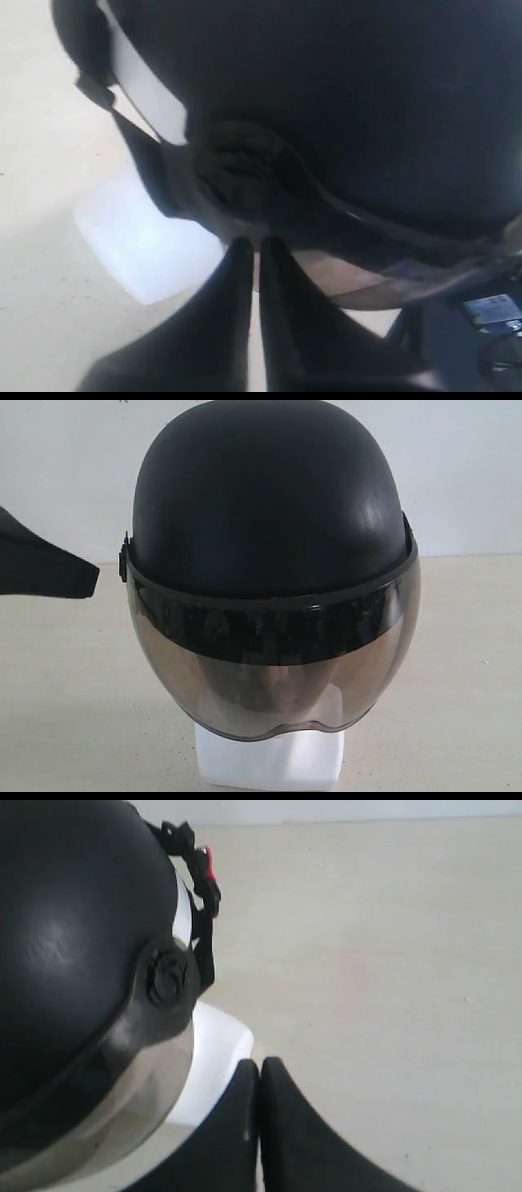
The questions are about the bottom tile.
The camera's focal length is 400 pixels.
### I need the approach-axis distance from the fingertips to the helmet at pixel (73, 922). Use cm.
7.6 cm

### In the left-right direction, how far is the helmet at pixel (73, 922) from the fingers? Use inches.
Left: 3.2 in

